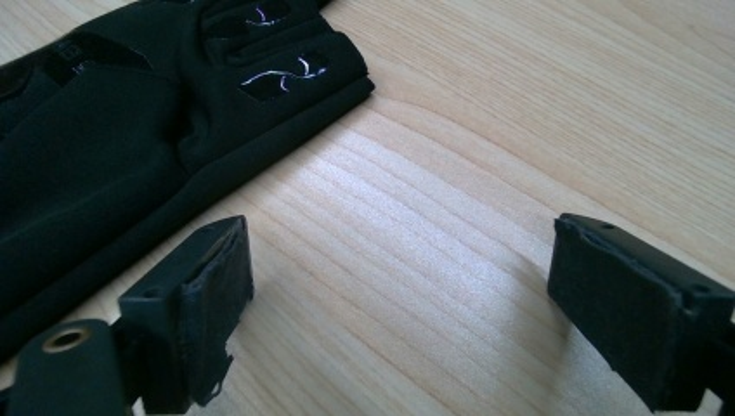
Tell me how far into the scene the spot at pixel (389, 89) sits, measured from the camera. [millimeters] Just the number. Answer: 140
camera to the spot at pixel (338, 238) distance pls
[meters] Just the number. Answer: 0.111
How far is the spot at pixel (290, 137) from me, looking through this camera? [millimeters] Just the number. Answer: 124
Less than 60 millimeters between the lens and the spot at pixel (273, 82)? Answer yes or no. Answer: no
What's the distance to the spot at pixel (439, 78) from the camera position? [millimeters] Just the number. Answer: 142
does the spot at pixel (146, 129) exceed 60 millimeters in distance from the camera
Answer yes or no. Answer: yes
